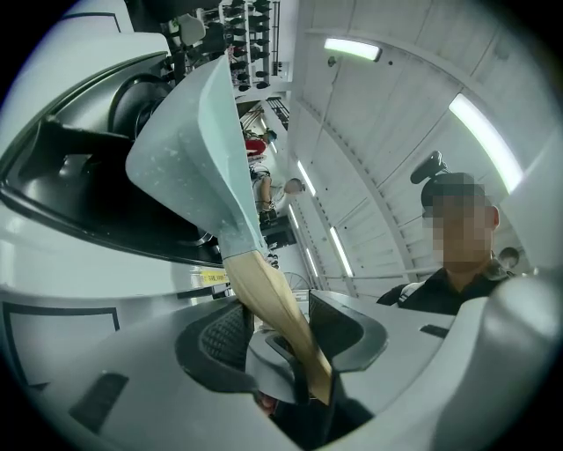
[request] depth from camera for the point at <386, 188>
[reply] About 1.66 metres.
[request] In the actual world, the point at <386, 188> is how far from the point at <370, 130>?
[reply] About 0.89 metres.
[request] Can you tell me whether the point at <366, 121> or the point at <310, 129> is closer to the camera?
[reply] The point at <366, 121>.
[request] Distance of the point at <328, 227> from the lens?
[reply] About 3.42 metres.
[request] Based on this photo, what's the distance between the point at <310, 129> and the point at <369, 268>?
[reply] About 3.39 metres.
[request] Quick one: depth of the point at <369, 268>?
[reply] About 2.36 metres.
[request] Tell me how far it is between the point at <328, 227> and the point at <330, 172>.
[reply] About 1.43 metres.
